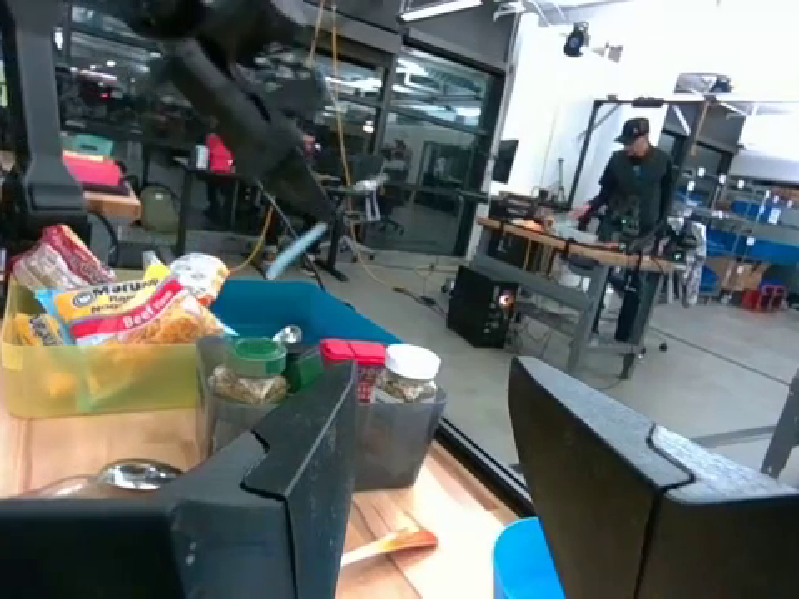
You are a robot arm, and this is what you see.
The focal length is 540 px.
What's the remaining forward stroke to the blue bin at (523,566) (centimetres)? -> 16.6cm
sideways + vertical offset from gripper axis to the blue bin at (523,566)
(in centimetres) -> Right: 7.2cm; down: 22.9cm
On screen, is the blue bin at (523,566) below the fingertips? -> Yes
